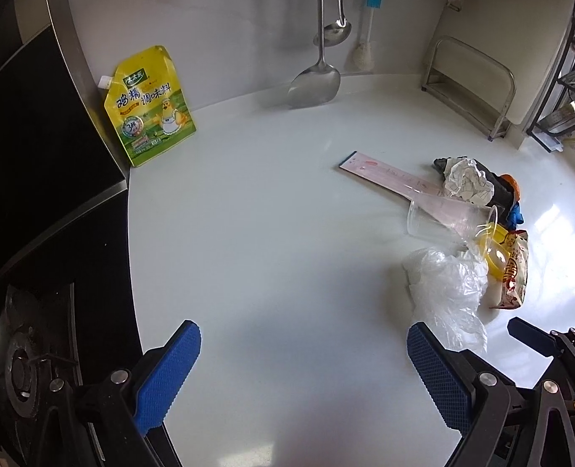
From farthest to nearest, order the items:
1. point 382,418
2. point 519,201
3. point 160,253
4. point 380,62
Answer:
1. point 380,62
2. point 519,201
3. point 160,253
4. point 382,418

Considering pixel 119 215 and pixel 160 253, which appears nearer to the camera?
pixel 160 253

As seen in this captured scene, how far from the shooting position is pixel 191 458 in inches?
6.20

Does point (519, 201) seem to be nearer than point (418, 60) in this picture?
Yes

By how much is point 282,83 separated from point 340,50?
0.438 feet

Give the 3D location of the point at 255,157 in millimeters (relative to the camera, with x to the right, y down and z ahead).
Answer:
(-47, -111, 363)

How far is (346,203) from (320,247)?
7.3cm

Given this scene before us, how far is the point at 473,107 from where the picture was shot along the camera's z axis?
0.430 meters

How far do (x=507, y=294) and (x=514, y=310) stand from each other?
0.053m

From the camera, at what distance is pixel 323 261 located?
26.6 cm

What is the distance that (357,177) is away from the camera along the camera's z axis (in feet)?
1.086

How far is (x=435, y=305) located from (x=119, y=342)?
1.070 ft

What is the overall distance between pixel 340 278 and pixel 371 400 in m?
0.125

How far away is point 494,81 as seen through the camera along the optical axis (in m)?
0.319

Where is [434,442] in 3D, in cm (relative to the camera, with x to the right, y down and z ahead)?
(13.5, 19.4, 15.1)

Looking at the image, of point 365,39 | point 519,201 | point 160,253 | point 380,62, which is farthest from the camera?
point 380,62

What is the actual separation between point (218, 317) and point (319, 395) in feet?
0.398

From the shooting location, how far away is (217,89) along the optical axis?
1.258ft

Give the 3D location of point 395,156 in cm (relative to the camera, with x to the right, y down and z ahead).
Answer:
(16.2, -11.9, 35.6)

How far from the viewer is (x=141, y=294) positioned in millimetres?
254

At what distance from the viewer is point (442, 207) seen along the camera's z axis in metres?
0.282

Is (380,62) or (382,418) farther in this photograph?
(380,62)

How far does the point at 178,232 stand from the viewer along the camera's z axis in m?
0.297
